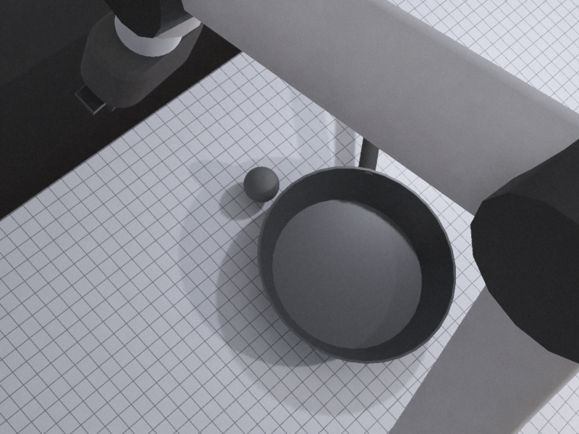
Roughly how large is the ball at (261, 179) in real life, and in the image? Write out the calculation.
Physical size ≈ 4.1 cm
Opposite edges: (261, 166), (261, 202)
Size in pixels = 202 - 166 = 36 px
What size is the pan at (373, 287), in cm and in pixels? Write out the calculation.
Physical size ≈ 23.8 cm
Opposite edges: (293, 182), (419, 346)
Size in pixels = √((419 - 293)² + (346 - 182)²) = 207 px
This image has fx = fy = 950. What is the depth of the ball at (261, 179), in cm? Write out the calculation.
Distance from the camera = focal length · physical size / size in pixels = 950 · 4.1 / 36 = 108.2 cm
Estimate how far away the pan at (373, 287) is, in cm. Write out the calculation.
Distance from the camera = focal length · physical size / size in pixels = 950 · 23.8 / 207 = 109.2 cm
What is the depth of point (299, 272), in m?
1.12
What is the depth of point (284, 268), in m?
1.11
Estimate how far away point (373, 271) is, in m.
1.14
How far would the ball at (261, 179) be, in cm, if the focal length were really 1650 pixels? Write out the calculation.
Distance from the camera = focal length · physical size / size in pixels = 1650 · 4.1 / 36 = 187.9 cm
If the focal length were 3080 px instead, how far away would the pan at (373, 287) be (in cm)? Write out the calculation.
Distance from the camera = focal length · physical size / size in pixels = 3080 · 23.8 / 207 = 354.1 cm
